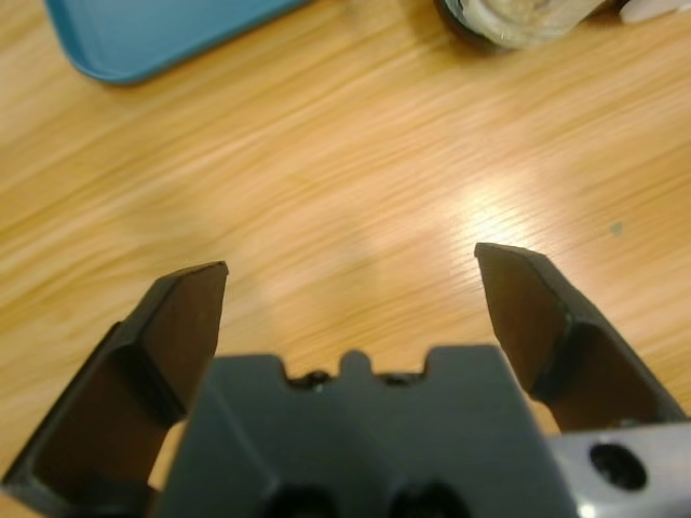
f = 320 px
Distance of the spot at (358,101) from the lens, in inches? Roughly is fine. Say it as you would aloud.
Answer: Seven inches
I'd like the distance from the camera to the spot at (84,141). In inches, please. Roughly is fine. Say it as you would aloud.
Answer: Seven inches
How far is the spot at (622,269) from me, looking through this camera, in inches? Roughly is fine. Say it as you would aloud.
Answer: Eight inches
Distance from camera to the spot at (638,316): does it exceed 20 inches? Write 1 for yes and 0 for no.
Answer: 0
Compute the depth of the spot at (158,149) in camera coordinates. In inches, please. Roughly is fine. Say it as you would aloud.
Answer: Seven inches
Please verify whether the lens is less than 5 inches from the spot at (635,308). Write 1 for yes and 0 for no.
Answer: 0
